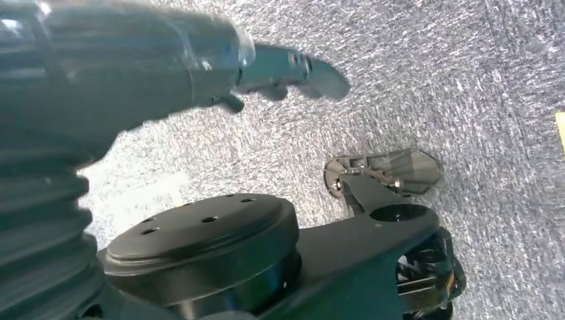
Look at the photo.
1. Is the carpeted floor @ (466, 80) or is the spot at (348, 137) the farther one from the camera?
the spot at (348, 137)
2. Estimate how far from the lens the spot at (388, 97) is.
520 mm
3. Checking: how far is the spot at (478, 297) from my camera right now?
529 mm
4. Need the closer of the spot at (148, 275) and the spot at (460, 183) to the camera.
the spot at (148, 275)
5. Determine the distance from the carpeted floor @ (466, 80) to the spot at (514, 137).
117 mm
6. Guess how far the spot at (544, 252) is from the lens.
469 mm
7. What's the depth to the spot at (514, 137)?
451 mm
